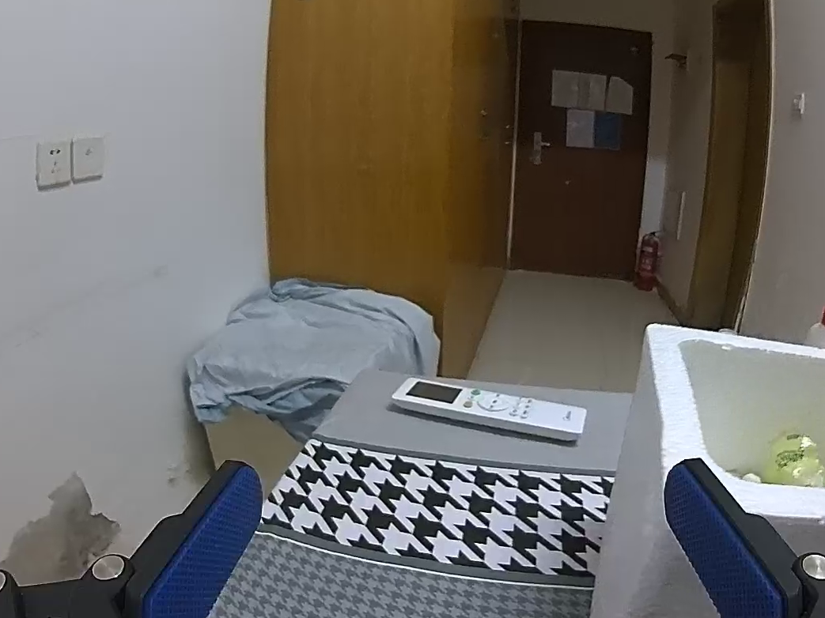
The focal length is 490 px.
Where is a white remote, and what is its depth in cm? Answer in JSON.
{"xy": [488, 408], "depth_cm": 46.4}
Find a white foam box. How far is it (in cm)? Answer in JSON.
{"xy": [649, 530], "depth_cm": 15.5}
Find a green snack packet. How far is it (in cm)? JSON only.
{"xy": [795, 459], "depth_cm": 22.9}
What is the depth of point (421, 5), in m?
1.162
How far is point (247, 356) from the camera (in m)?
1.120
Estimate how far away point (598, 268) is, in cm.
385.3
